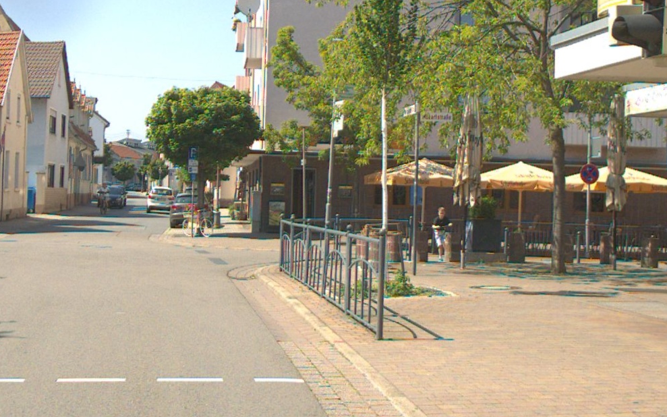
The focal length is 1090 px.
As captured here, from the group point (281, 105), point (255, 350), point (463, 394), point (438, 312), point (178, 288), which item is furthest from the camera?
point (281, 105)

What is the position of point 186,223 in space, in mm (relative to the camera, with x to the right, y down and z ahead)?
(-5272, 532, 38757)

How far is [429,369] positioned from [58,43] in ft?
178

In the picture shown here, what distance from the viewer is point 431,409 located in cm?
741

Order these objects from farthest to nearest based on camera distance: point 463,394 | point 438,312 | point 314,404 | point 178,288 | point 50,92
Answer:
point 50,92
point 178,288
point 438,312
point 463,394
point 314,404

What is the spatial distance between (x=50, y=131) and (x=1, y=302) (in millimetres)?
43752

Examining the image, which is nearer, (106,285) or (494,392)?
(494,392)

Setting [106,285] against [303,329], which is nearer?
[303,329]

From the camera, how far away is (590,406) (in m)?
7.56

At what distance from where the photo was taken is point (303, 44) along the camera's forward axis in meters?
40.5

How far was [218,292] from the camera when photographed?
16400mm

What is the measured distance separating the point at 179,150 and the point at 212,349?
27952 mm

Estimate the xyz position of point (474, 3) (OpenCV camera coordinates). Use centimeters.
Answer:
(247, -346, 1950)

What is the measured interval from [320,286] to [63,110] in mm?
48292

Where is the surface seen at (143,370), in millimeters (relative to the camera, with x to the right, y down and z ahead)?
(-1523, 1243, 8707)

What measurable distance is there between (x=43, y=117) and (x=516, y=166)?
2954cm

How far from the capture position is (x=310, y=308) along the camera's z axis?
13.7m

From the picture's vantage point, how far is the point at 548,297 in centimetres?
1497

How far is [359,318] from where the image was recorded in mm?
12432

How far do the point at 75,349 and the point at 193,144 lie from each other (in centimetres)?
2756

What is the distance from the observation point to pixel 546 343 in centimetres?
1050

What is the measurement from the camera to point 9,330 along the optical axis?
11445mm

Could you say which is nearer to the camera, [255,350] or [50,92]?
[255,350]
